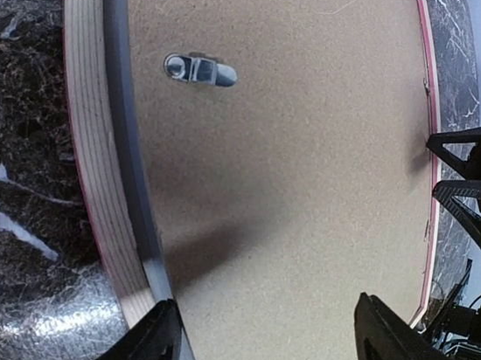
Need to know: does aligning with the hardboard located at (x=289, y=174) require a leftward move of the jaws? Nope
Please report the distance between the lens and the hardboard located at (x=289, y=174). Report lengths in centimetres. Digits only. 14.8
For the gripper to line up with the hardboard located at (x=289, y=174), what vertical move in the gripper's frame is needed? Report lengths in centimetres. up 1.8
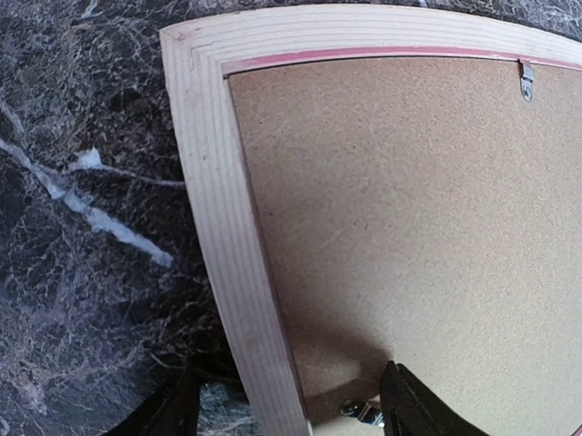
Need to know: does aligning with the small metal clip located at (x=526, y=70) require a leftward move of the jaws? Nope
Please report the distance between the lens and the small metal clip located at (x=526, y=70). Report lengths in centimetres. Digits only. 9.7
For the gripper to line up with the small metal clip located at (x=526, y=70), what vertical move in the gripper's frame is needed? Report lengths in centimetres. up 10.7
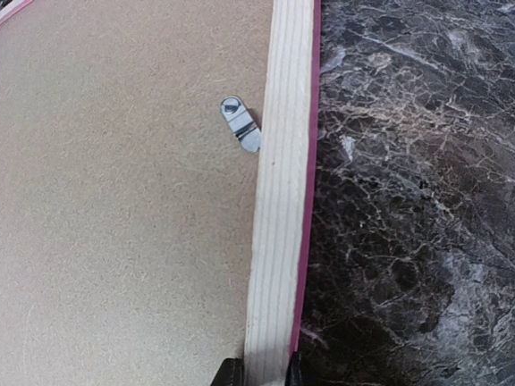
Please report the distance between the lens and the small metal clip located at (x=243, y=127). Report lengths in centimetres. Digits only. 10.3
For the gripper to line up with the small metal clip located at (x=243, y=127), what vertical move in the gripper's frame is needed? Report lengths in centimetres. up 7.0
